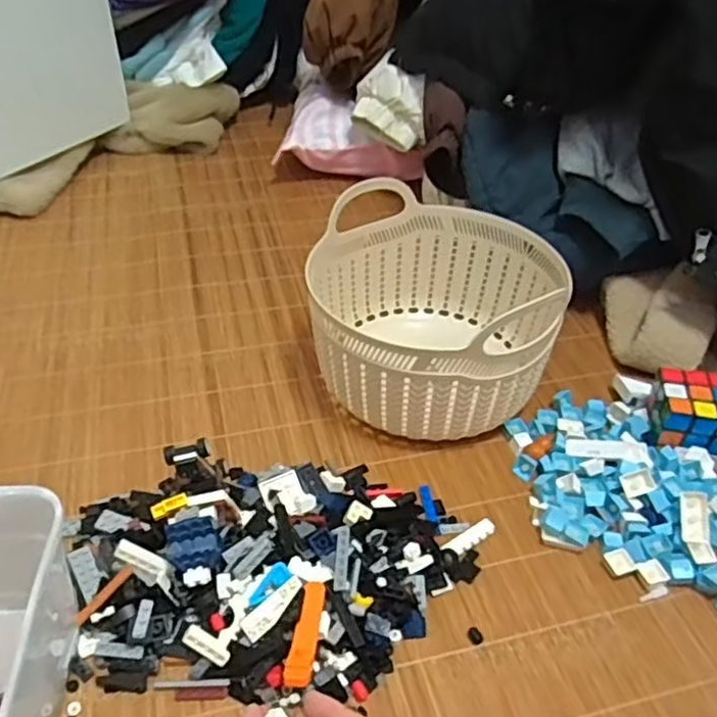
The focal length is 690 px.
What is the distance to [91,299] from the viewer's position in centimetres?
76.3

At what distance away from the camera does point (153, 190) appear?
3.125 feet

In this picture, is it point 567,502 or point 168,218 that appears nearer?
point 567,502

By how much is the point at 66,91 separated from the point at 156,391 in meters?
0.541

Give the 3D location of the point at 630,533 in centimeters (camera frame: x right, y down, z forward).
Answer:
(21.0, 13.5, 53.4)

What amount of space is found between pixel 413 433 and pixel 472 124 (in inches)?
14.96

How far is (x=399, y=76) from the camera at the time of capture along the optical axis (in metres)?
0.876

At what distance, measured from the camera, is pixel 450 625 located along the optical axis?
483 millimetres

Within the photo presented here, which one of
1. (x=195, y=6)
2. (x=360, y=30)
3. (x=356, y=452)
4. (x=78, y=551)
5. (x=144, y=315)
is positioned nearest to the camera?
(x=78, y=551)

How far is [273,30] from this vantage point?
3.646ft

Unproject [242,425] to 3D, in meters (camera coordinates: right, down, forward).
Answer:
(-0.105, 0.061, 0.626)

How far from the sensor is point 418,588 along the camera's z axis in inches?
19.25

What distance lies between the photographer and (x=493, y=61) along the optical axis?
2.481 feet

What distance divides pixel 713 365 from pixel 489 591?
337 millimetres

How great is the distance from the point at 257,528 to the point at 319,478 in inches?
2.96

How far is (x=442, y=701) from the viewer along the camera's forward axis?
0.444 meters

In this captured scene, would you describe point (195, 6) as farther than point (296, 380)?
Yes

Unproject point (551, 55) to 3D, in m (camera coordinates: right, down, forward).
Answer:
(0.189, -0.297, 0.674)

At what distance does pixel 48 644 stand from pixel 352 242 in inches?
16.83

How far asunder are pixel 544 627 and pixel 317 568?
0.541ft

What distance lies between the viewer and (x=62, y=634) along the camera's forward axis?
1.504 ft

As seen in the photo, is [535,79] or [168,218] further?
[168,218]

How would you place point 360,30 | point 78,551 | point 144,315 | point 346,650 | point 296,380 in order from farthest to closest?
1. point 360,30
2. point 144,315
3. point 296,380
4. point 78,551
5. point 346,650
